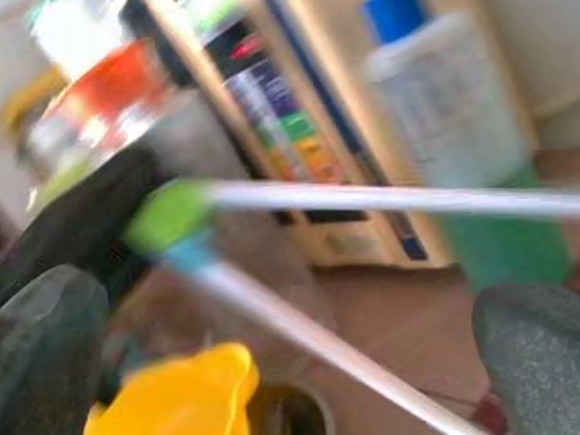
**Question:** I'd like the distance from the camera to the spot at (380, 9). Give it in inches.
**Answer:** 12.2 in

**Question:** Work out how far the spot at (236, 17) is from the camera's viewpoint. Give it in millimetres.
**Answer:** 375 mm

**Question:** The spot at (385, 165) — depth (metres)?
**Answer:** 0.364 m

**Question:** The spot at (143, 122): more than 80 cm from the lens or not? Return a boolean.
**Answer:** false

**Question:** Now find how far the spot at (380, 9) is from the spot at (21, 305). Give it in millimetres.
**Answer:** 277 mm

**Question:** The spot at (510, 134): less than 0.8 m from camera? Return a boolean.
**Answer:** true

